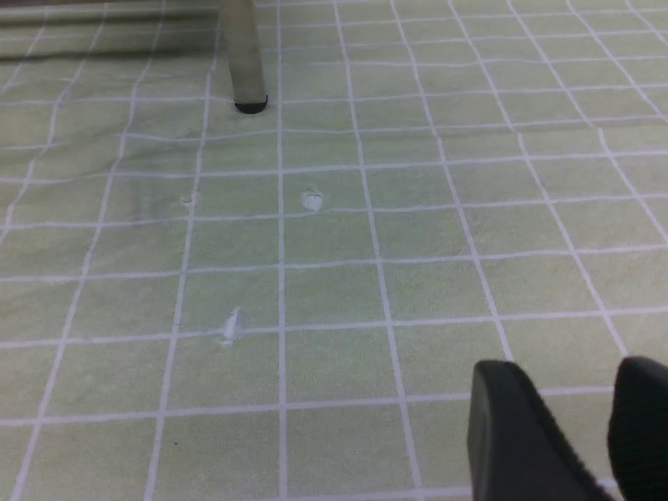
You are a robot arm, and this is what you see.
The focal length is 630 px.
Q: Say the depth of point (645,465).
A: Roughly 0.10 metres
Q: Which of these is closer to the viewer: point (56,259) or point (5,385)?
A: Point (5,385)
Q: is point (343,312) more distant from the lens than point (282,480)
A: Yes
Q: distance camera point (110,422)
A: Roughly 0.24 metres
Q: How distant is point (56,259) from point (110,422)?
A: Roughly 0.10 metres
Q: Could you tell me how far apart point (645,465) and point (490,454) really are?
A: Roughly 0.03 metres
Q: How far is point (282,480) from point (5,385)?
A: Roughly 0.12 metres
